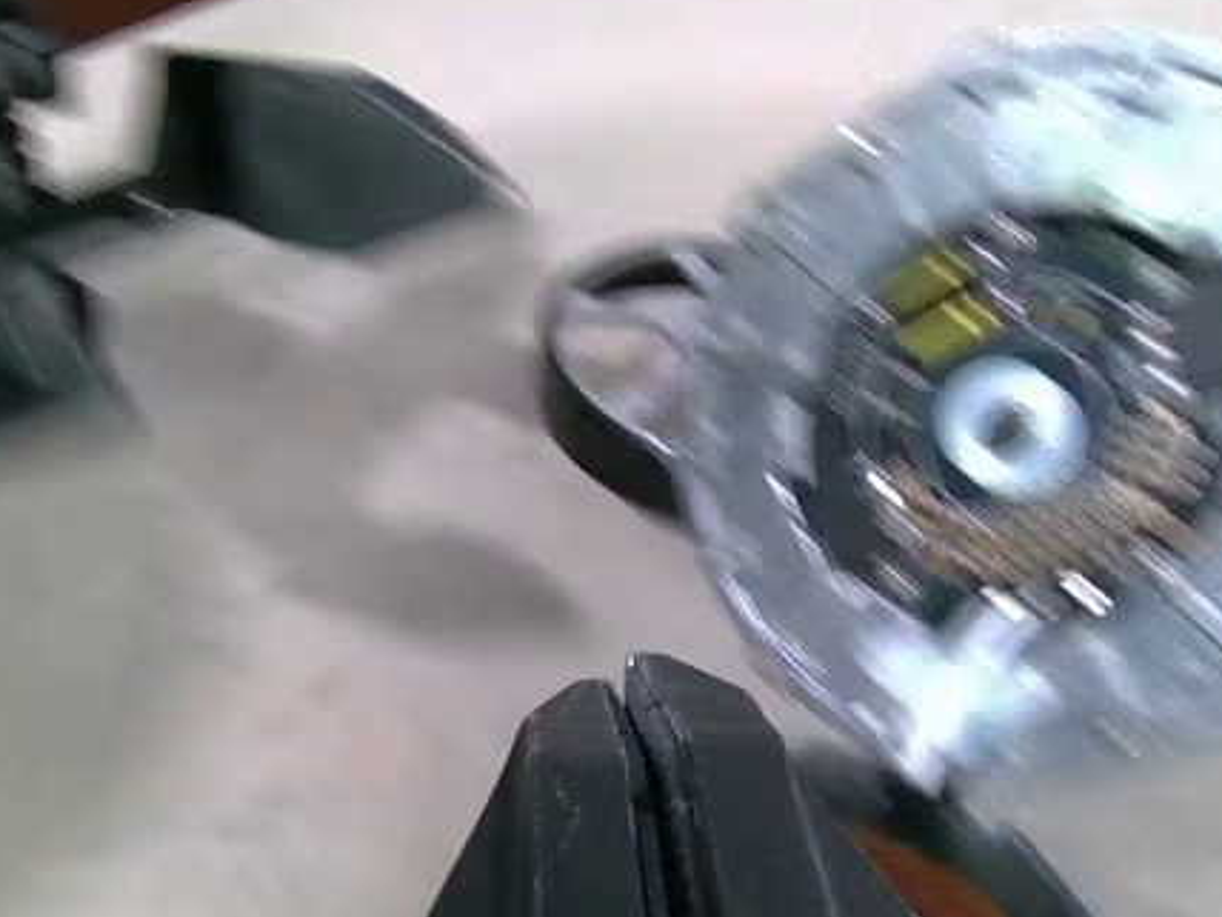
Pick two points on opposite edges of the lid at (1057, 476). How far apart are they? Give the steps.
Real span: about 8.3 cm
Endpoints: (1057, 35), (1057, 772)
Span in the image = 772 - 35 = 737 px
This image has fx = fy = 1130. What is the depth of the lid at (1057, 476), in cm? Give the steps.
Depth = focal length * real span / span in the image = 1130 * 8.3 / 737 = 12.7 cm
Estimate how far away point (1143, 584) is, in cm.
12.3
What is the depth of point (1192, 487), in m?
0.122
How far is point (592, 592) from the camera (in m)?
0.232
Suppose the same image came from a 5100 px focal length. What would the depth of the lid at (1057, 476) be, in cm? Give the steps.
Depth = focal length * real span / span in the image = 5100 * 8.3 / 737 = 57.4 cm
